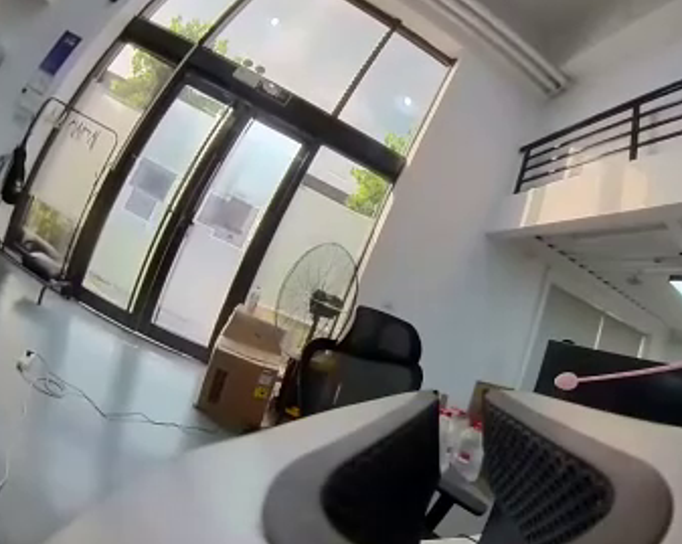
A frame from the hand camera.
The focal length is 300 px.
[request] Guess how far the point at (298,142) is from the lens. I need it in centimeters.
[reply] That's 309.0 cm.
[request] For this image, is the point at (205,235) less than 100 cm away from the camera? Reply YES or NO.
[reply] NO
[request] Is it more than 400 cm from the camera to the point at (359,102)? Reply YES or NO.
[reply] NO
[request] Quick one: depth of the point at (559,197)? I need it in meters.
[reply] I'd say 2.132 m.
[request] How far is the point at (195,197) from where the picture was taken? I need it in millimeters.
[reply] Looks like 2931 mm.
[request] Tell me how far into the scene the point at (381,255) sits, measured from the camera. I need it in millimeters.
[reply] Depth: 2982 mm.
